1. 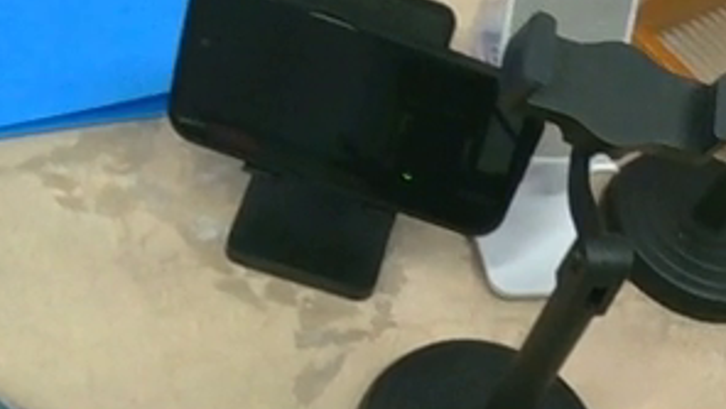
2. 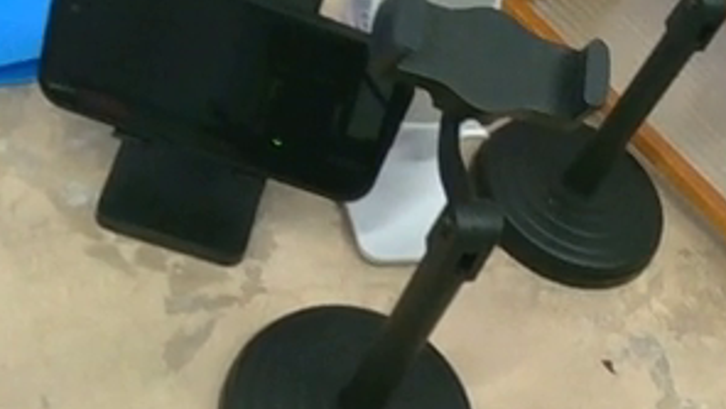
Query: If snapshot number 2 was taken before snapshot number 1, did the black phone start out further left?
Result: Yes.
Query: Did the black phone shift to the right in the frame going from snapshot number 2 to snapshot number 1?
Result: Yes.
